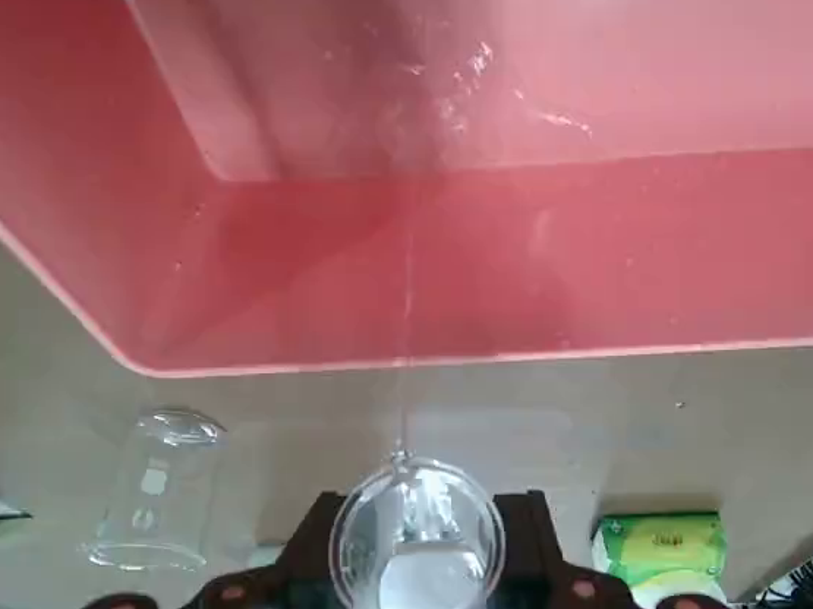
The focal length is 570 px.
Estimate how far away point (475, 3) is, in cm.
19.8
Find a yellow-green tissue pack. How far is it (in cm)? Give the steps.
Pixel: (665, 555)
Edge pixels: (593, 564), (724, 560)
Size in the image = sqrt((724 - 593)^2 + (564 - 560)^2) = 131 px
Physical size ≈ 14.0 cm
Distance from the camera = focal length * physical size / size in the image = 570 * 14.0 / 131 = 60.9 cm
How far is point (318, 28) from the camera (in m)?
0.203
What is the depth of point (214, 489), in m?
0.548
